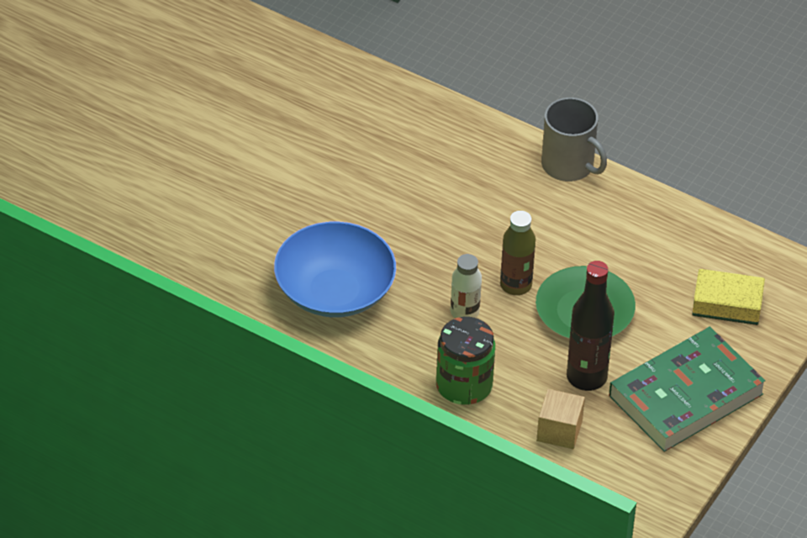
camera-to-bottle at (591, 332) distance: 4.90 m
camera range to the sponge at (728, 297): 5.07 m
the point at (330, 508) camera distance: 4.84 m
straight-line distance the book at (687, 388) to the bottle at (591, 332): 0.17 m
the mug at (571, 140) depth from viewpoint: 5.20 m
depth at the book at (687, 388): 4.96 m
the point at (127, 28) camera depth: 5.47 m
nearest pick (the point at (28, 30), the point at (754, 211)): The point at (28, 30)
